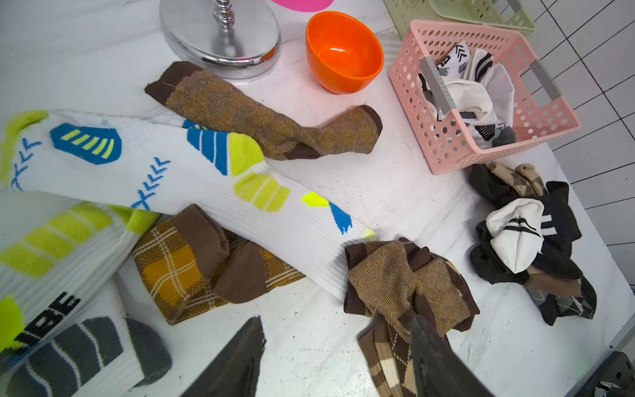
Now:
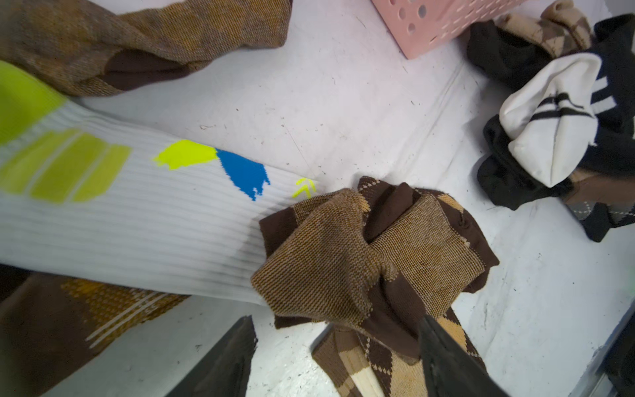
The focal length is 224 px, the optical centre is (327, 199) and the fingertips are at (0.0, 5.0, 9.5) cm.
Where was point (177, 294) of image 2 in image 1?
[302, 274]
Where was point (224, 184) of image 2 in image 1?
[330, 221]
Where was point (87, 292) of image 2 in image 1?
[268, 258]
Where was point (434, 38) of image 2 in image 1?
[451, 169]
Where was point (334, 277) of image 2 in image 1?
[389, 285]
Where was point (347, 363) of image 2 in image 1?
[379, 351]
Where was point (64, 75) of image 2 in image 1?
[274, 150]
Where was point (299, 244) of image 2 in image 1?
[373, 262]
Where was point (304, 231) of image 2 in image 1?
[376, 256]
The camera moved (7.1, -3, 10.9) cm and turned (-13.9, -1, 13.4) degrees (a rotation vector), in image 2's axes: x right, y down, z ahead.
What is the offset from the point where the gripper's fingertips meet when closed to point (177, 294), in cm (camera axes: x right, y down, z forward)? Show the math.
Same point in image 1: (302, 274)
Lens distortion: small
With the camera's turn undone = (302, 274) rotated by (13.9, 1, -13.4) degrees = (318, 221)
Shift in x = 318 - 177 = 141 px
Pixels from centre = 318 - 327 = -9 px
Depth = (focal length * move right - pixels from centre * move ahead) / shift = (224 * 7.1 - (-9) * 10.9) / 141 = (1590.4 - (-98.1)) / 141 = 1688.5 / 141 = 12.0 cm
Right of the camera ~ -8.2 cm
Down from the camera ~ 4.8 cm
From the fingertips = (right, down, depth) - fingertips = (-8.2, 4.8, 12.0) - (0.0, 5.0, 9.5) = (-8.2, -0.2, 2.5) cm
Is that point where the fingertips would close? no
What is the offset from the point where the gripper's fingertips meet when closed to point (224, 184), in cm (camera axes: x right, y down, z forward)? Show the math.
Same point in image 1: (330, 221)
Lens distortion: small
With the camera's turn undone = (330, 221) rotated by (13.9, 1, -13.4) degrees = (333, 165)
Shift in x = 333 - 224 = 109 px
Pixels from centre = 333 - 327 = 6 px
Depth = (focal length * move right - pixels from centre * move ahead) / shift = (224 * 7.1 - 6 * 10.9) / 109 = (1590.4 - 65.4) / 109 = 1525 / 109 = 14.0 cm
Right of the camera ~ -6.5 cm
Down from the camera ~ -0.8 cm
From the fingertips = (right, down, depth) - fingertips = (-6.5, -0.8, 14.0) - (0.0, 5.0, 9.5) = (-6.5, -5.8, 4.5) cm
Is that point where the fingertips would close? no
